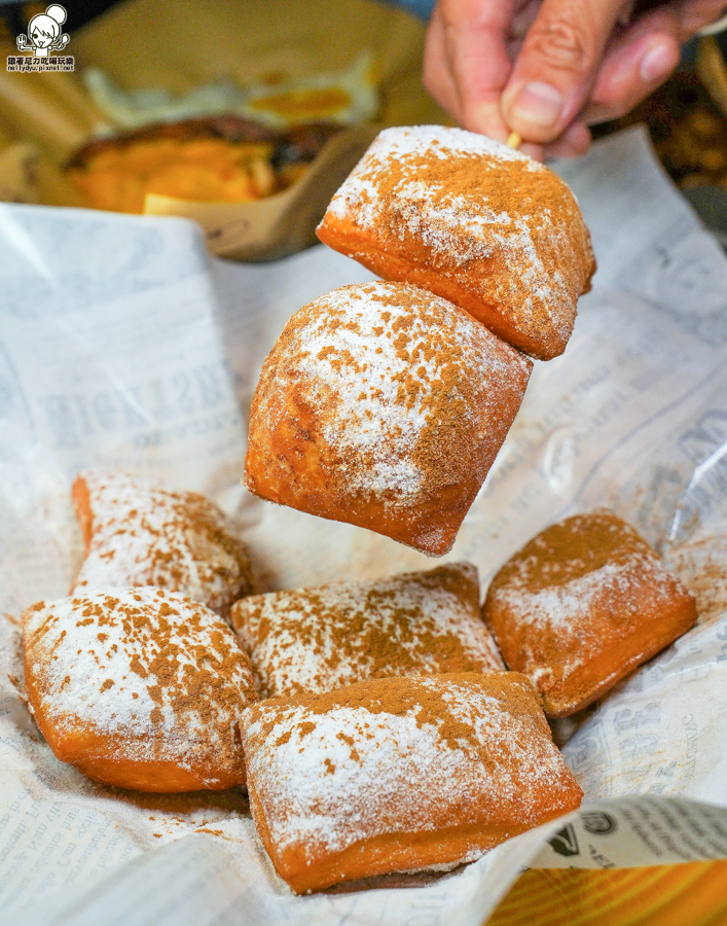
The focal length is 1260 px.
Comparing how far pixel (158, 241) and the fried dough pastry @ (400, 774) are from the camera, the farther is pixel (158, 241).
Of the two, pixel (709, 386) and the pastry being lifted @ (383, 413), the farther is pixel (709, 386).
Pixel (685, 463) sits 12.1 inches from the camera.
